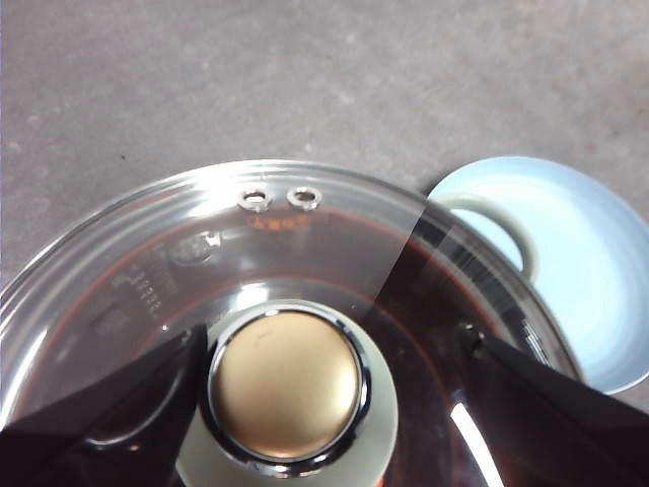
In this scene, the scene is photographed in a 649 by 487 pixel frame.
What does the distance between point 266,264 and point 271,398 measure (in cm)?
12.8

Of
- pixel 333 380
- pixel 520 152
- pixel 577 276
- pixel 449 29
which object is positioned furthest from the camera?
pixel 449 29

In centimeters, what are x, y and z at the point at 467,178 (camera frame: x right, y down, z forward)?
(11.7, -5.7, 39.8)

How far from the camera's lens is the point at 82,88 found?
16.70 inches

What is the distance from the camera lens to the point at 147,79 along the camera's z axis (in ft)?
1.436

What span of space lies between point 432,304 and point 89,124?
340mm

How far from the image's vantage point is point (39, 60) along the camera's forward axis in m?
0.438

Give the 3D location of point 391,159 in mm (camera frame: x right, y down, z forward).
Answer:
(54, -77, 419)

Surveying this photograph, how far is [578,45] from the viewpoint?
1.729 feet

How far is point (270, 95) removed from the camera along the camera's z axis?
17.47 inches

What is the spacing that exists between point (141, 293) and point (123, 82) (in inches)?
11.45

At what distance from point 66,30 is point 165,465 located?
50.0cm

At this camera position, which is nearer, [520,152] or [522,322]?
[522,322]

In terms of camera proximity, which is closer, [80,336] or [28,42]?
[80,336]

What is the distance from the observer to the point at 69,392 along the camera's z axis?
0.206 meters

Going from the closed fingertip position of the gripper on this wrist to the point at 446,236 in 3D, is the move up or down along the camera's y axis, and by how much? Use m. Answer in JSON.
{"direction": "up", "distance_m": 0.030}

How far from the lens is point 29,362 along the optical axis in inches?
7.52

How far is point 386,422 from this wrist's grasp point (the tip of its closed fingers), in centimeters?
3.4

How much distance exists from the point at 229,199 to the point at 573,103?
1.345 ft

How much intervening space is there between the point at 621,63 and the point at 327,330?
0.554m

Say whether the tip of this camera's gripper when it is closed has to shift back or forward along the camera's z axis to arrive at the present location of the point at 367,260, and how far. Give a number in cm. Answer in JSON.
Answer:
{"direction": "forward", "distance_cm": 10.7}

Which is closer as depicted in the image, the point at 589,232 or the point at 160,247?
the point at 160,247

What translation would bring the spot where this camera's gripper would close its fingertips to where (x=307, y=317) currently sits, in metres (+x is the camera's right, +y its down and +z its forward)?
(-0.007, -0.006, 0.001)

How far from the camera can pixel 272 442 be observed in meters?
0.115

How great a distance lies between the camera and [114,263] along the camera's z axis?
21.4cm

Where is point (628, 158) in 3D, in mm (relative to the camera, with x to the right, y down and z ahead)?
(286, -82, 446)

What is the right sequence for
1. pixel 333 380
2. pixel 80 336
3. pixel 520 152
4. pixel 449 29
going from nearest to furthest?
pixel 333 380, pixel 80 336, pixel 520 152, pixel 449 29
